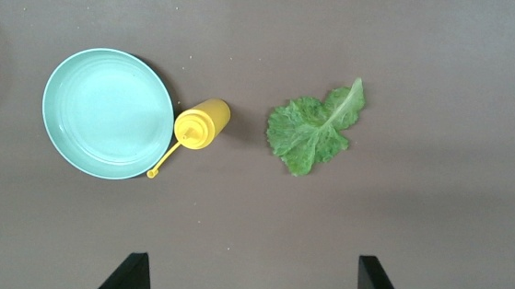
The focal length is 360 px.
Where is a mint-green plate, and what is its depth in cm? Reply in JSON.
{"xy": [107, 104], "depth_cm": 54.7}
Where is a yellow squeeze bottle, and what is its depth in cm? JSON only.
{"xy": [201, 122], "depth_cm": 40.3}
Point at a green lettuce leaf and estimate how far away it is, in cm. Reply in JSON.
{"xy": [303, 136], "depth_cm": 53.9}
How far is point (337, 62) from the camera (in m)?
0.53
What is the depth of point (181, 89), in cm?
54.5
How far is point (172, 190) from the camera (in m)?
0.58
